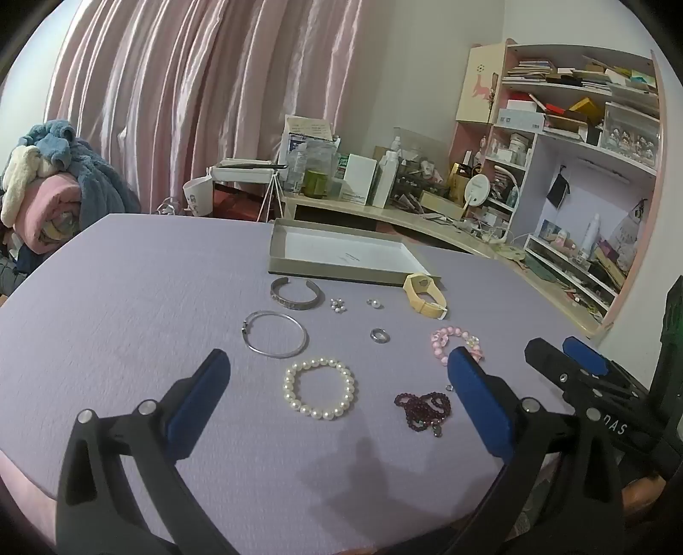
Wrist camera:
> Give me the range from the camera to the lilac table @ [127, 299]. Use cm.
25.2 cm.
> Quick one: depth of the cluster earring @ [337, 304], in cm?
34.9 cm.
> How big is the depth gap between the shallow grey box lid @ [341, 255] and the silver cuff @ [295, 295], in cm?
14.7 cm.
